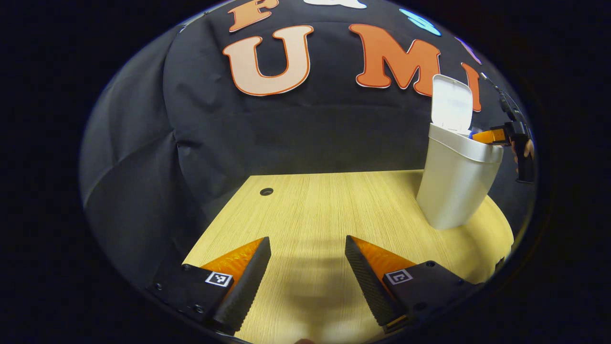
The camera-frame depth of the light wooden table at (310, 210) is 16 in.
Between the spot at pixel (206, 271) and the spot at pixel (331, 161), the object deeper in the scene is the spot at pixel (331, 161).
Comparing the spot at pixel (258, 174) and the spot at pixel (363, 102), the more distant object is the spot at pixel (258, 174).
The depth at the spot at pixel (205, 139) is 18 in.
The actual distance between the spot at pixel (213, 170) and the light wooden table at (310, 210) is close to 16 in.
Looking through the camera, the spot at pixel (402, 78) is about 13 in away.
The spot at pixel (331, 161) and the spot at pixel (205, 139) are 18 in apart.
